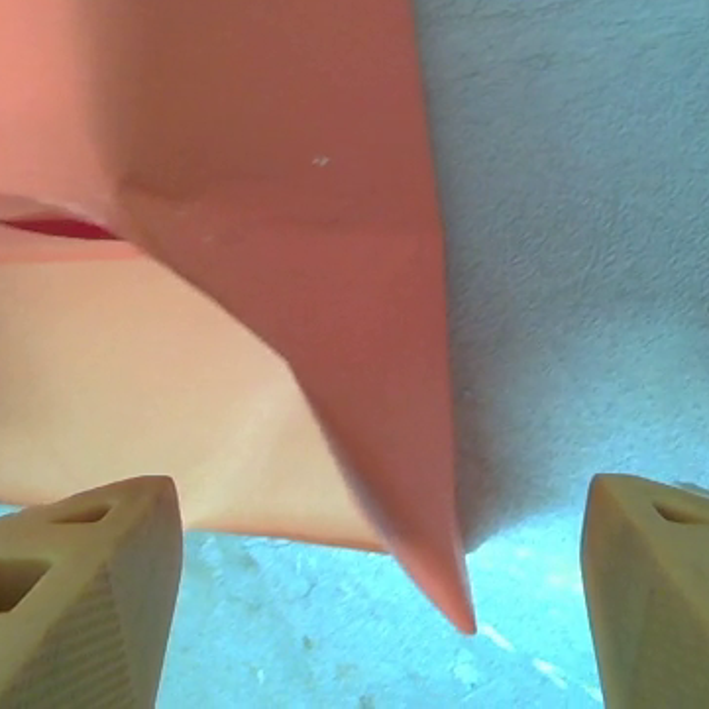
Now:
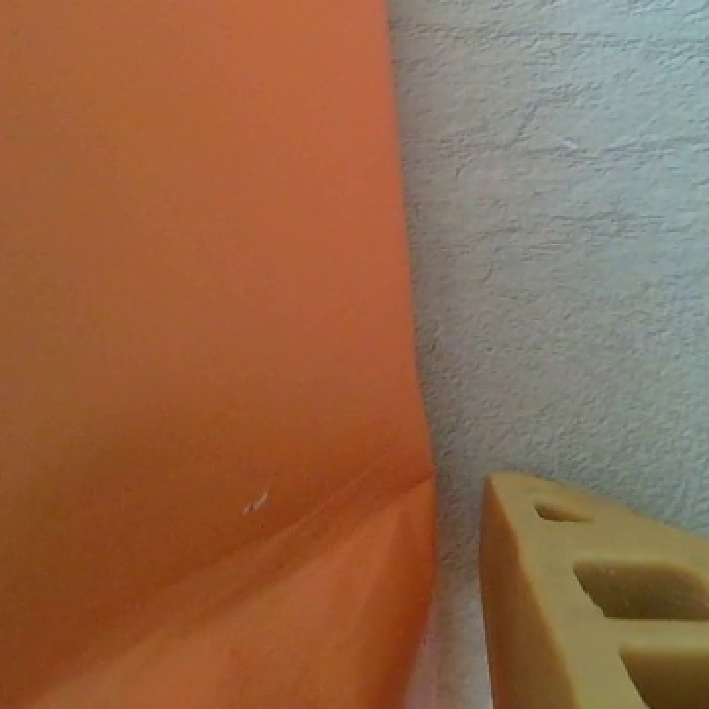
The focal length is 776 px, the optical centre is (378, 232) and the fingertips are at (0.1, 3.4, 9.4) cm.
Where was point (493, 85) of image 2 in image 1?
out of view
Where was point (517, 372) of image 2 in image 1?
[480, 179]
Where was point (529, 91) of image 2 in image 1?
out of view
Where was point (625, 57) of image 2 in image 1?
out of view
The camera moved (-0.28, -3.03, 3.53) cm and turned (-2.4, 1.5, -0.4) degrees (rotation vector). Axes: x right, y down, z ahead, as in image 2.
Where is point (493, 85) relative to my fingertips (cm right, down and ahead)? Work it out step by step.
Match in image 1: out of view, so can't triangulate
Depth by eye ≈ 8.7 cm
Right of the camera = (x - centre x) × depth / focal length = (493 - 378) × 8.7 / 776 = 1.3 cm
Down from the camera = (y - centre y) × depth / focal length = (85 - 232) × 8.7 / 776 = -1.6 cm
From the fingertips = (right, down, depth) - fingertips = (1.3, -1.6, 8.7) - (0.1, 3.4, 9.4) = (1.2, -5.0, -0.7) cm
If I closed now, would that point be between the fingertips? no
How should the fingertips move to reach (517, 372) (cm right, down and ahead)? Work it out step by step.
Match in image 1: (480, 179)
Lens distortion: small
Corrected for the turn = (480, 179) rotated by (2.4, -1.5, 0.4) degrees = (460, 147)
Shift in y = 147 - 372 = -225 px
Pixels from centre = 147 - 232 = -85 px
Depth = (focal length × move down - pixels from centre × move ahead) / shift = (776 × (-3.03) - (-85) × 3.53) / (-225) = (-2351.28 - (-300.05)) / (-225) = -2051.23 / (-225) = 9.1 cm
Right of the camera = (x - centre x) × depth / focal length = (517 - 378) × 9.1 / 776 = 1.6 cm
Down from the camera = (y - centre y) × depth / focal length = (372 - 232) × 9.1 / 776 = 1.6 cm
From the fingertips = (right, down, depth) - fingertips = (1.6, 1.6, 9.1) - (0.1, 3.4, 9.4) = (1.5, -1.8, -0.3) cm
If I closed now, would that point be between the fingertips? maybe
